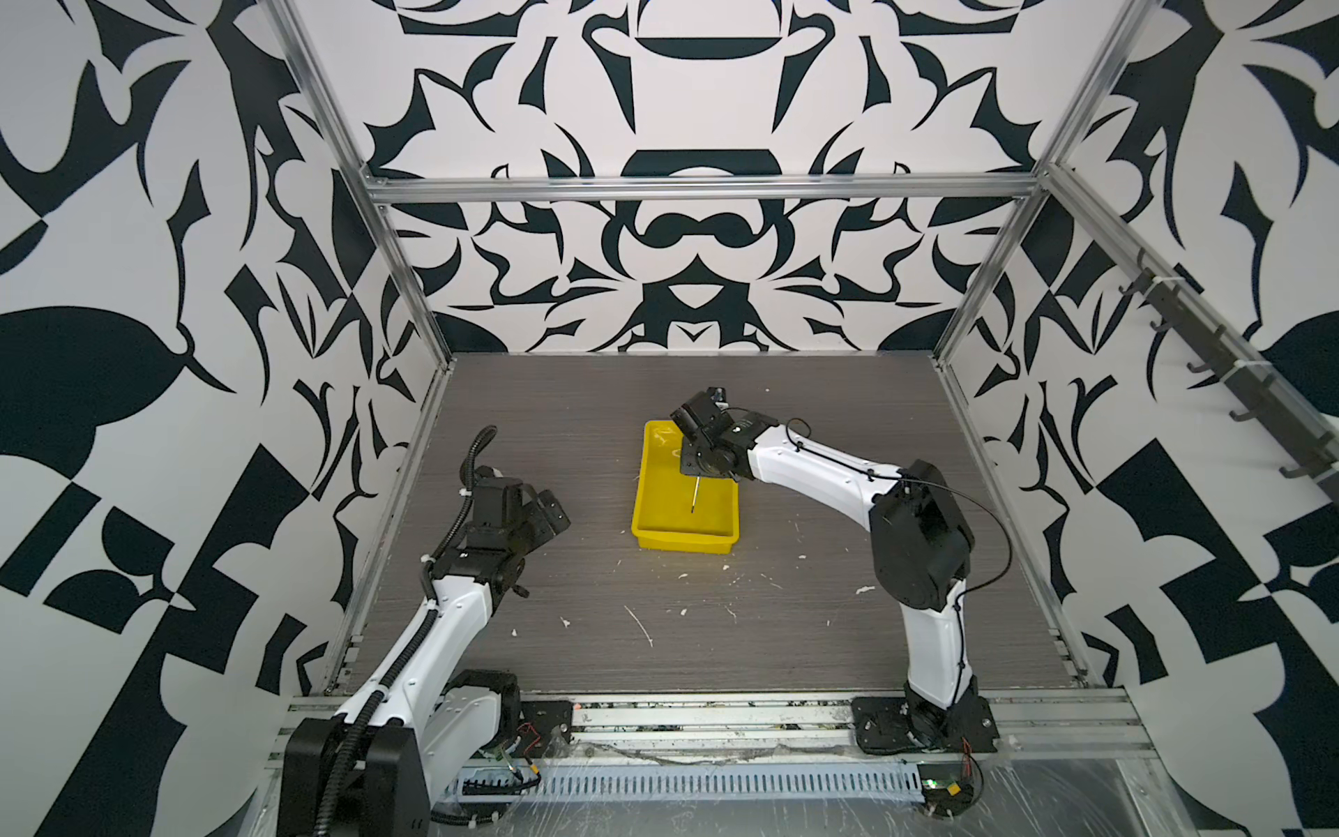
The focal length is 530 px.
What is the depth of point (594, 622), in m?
0.856
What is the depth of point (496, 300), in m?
1.178
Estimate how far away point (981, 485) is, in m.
1.025
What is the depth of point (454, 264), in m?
1.087
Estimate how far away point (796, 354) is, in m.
1.265
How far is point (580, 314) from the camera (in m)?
1.201
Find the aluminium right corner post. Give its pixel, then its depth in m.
(1017, 224), 0.996 m
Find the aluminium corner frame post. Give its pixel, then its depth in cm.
(406, 280), 109.4 cm
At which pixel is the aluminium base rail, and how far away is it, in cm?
(1050, 724), 76.6 cm
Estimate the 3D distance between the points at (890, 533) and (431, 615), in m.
0.454
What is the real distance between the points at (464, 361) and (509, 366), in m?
0.104
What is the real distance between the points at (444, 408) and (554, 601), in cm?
55.4
